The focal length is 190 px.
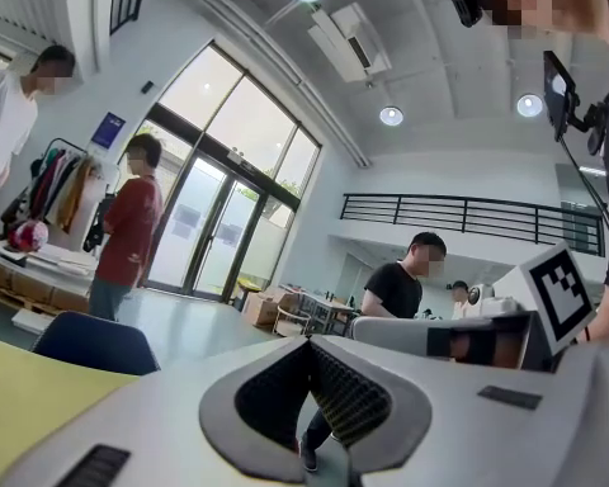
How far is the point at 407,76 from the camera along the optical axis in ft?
10.346

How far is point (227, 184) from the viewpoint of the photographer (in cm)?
327.3

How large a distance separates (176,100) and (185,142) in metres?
0.741

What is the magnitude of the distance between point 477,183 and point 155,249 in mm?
6215

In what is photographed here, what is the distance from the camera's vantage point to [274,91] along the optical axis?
3.439 metres

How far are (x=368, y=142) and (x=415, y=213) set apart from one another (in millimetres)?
2749

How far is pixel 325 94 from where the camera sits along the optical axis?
3.849 m

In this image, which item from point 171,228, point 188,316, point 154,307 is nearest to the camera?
point 154,307

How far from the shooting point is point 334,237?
525.1 centimetres

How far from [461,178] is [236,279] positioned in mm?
5300

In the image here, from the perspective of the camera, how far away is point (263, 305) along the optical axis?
3028mm

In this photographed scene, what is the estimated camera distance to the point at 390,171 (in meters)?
4.682

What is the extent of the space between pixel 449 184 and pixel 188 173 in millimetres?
5203

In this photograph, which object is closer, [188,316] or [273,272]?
[188,316]

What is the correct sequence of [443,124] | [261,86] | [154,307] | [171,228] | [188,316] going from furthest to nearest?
[443,124]
[261,86]
[171,228]
[188,316]
[154,307]

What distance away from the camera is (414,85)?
3.298 meters

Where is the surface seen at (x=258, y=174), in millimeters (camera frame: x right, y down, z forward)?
(-919, -1376, 3633)

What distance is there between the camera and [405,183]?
14.131 feet

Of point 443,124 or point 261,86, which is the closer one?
point 261,86

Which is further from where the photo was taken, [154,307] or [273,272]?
[273,272]

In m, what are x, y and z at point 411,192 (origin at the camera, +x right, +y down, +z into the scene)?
(2.539, -1.220, 4.129)

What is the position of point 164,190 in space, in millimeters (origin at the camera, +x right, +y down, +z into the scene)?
(-2162, -814, 2526)

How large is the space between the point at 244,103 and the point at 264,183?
1.666 m
